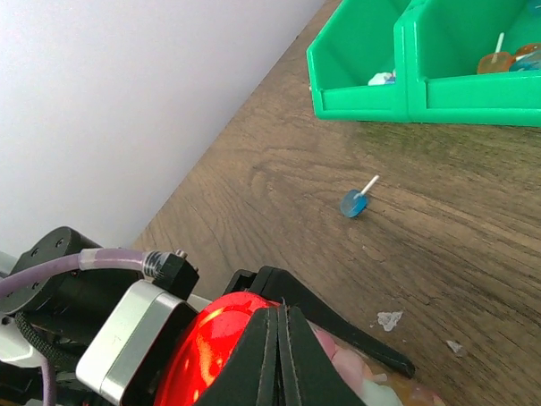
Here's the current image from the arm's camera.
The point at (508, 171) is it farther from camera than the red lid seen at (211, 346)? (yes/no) yes
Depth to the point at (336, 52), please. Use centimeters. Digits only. 33.9
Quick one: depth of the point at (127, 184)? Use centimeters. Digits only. 66.1
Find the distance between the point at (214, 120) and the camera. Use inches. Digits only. 27.0
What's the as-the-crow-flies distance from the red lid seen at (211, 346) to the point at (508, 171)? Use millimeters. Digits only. 202
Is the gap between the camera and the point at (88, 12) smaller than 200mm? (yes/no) no
